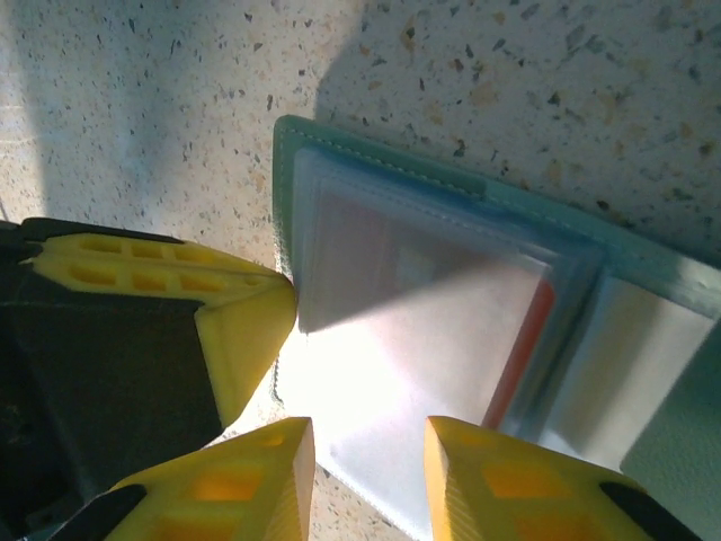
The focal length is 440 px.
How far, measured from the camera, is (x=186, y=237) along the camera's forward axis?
0.176 metres

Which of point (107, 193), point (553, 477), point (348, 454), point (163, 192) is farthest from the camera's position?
point (107, 193)

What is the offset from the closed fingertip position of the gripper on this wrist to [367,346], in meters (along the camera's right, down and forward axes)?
(0.000, -0.017, 0.016)

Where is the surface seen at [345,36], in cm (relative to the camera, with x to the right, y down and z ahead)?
(-0.4, -5.4, 10.0)

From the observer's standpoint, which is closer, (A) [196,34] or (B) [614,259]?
(B) [614,259]

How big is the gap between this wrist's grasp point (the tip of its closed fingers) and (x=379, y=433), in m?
0.027

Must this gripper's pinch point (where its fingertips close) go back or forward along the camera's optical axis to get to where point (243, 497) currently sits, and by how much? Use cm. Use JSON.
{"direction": "back", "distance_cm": 2.2}

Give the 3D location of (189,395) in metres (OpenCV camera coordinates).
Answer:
(-0.040, 0.028, 0.101)

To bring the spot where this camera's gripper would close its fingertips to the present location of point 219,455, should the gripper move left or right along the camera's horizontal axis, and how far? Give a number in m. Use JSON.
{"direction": "left", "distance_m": 0.025}

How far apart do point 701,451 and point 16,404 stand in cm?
12.9

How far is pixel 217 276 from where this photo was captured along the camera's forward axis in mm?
115

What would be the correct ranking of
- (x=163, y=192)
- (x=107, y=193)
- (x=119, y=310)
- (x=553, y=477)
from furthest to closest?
(x=107, y=193), (x=163, y=192), (x=119, y=310), (x=553, y=477)

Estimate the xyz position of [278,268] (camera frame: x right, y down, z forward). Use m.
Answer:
(-0.027, -0.002, 0.144)

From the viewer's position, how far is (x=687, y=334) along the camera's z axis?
7.1 centimetres

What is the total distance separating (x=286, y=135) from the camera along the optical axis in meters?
0.122

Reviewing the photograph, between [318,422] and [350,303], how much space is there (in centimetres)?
4.9

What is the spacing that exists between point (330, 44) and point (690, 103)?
74 millimetres

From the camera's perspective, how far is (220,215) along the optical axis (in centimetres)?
15.6

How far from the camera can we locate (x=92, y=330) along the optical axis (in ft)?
0.281

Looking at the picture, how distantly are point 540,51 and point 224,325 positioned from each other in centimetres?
8.4

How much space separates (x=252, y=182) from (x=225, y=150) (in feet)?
0.049

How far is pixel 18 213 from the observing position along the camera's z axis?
32.3cm

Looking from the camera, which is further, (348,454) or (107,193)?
(107,193)

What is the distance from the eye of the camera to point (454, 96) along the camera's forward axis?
0.290 ft

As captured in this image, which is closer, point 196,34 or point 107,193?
point 196,34

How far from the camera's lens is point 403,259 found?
0.306ft

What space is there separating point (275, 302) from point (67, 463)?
0.059m
